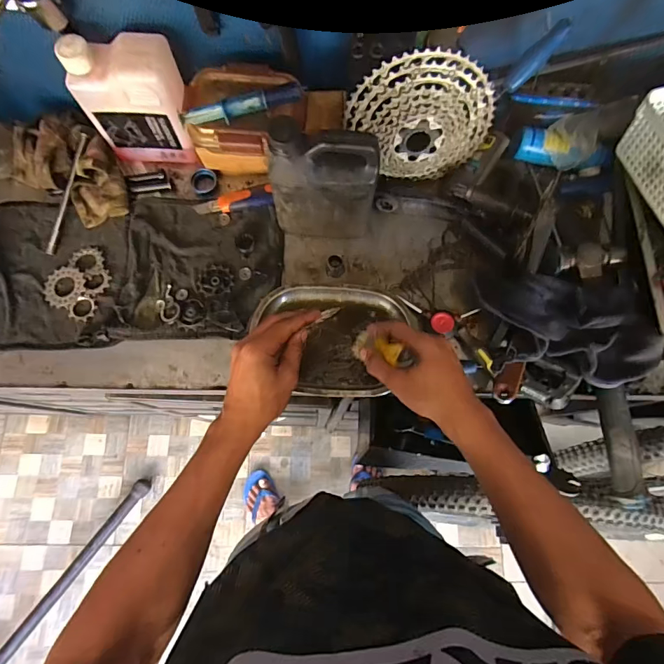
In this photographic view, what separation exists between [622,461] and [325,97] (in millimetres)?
611

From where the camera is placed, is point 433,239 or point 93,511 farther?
point 93,511

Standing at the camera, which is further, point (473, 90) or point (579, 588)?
point (473, 90)

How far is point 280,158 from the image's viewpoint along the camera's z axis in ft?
1.543

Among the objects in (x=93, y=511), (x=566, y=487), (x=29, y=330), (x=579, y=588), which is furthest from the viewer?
(x=93, y=511)

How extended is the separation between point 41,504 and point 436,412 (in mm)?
1380

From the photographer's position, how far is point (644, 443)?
832 mm

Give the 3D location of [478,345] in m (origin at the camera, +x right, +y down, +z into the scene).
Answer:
(0.199, 0.019, 0.576)

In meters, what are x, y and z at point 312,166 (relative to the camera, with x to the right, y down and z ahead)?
(-0.023, -0.187, 0.477)

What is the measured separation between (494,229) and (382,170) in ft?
0.610

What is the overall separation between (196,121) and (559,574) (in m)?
0.599

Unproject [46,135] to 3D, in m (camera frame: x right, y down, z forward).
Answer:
(-0.391, -0.269, 0.577)

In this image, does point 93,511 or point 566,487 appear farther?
point 93,511

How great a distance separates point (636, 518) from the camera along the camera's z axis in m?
0.696

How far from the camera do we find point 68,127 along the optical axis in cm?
60.5

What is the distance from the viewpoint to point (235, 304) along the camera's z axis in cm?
59.5

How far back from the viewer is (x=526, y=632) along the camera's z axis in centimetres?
26.6

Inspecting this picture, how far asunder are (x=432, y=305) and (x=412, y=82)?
28.1 centimetres

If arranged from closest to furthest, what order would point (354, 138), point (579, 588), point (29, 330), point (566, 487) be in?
point (579, 588)
point (354, 138)
point (29, 330)
point (566, 487)

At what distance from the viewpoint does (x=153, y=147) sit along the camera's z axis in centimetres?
60.8

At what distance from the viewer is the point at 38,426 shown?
52.83 inches

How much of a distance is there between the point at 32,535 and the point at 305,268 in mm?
1269

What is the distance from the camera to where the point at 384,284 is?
61.7cm
